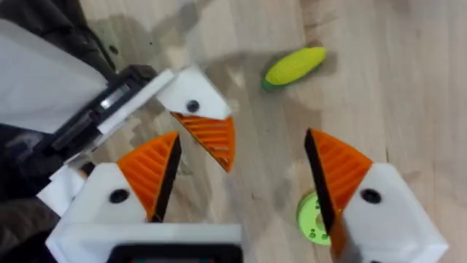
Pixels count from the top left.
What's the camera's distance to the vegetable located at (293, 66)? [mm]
345 millimetres.
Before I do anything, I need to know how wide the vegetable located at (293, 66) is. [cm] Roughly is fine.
4 centimetres.
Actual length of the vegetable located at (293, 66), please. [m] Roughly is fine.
0.09 metres.
